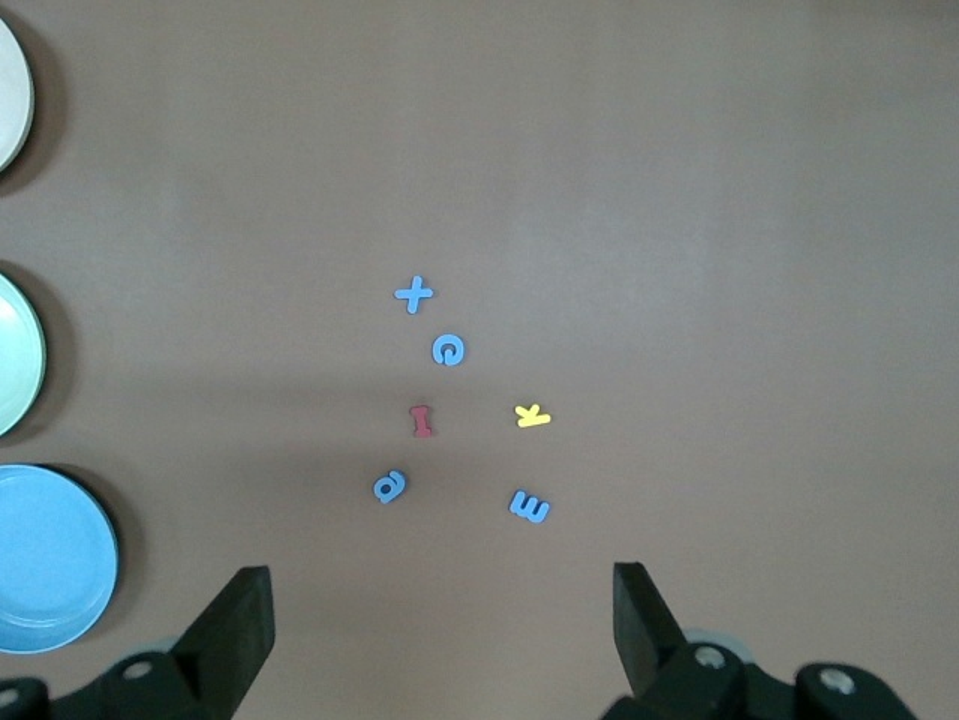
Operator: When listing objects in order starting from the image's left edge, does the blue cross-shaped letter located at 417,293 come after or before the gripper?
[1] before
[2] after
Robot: [1] before
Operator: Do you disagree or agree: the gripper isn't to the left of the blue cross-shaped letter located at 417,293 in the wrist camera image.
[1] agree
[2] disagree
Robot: [1] agree
